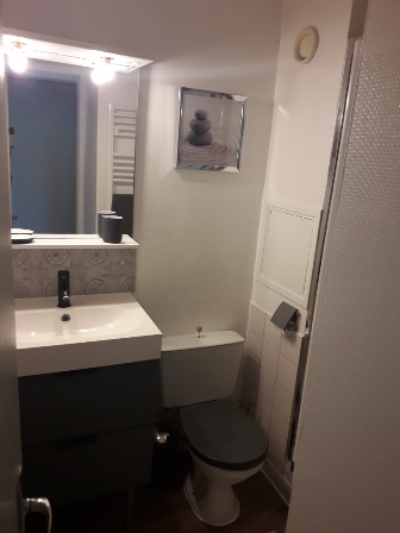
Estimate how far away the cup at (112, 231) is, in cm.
179.2
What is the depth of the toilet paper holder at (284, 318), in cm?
195.2
